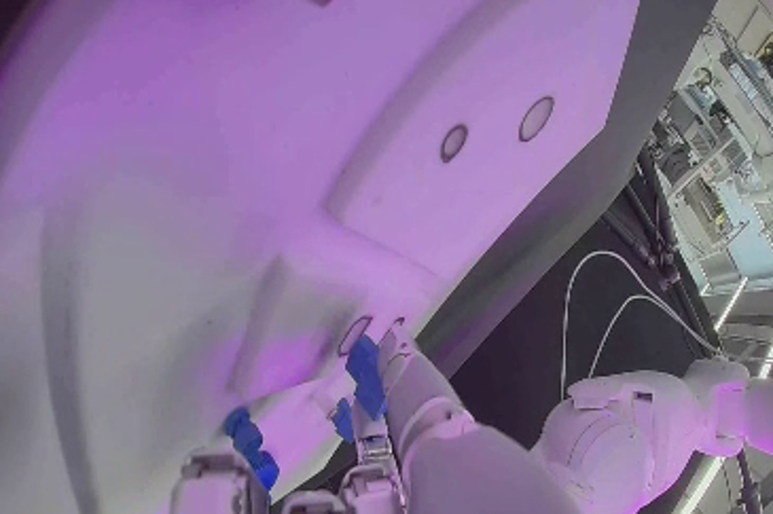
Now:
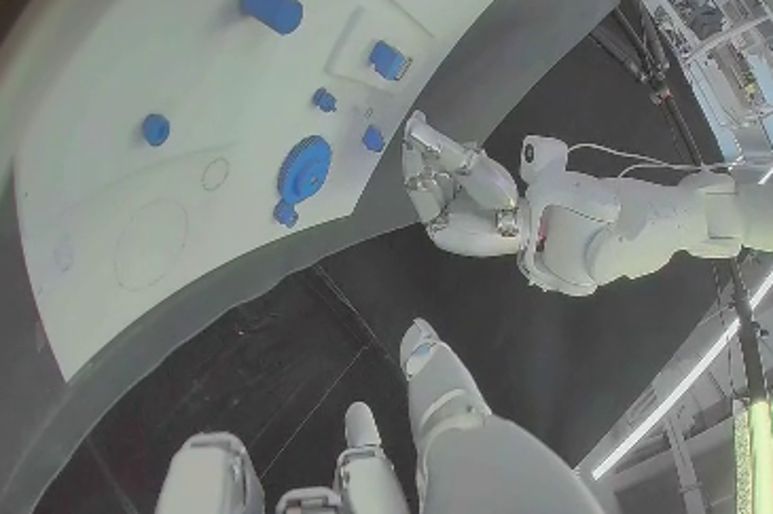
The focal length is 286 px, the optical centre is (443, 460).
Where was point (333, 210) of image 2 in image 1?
[296, 479]
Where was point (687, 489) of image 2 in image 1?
out of view
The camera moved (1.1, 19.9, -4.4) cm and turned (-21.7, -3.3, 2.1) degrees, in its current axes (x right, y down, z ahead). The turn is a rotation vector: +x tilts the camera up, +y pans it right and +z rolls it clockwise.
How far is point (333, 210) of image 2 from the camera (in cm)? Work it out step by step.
Same point in image 1: (296, 479)
Lens distortion: too large to triangulate
Depth by eye ≈ 33.1 cm
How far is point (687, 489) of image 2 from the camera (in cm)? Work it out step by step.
Same point in image 1: out of view, so can't triangulate
Depth by eye ≈ 201.1 cm
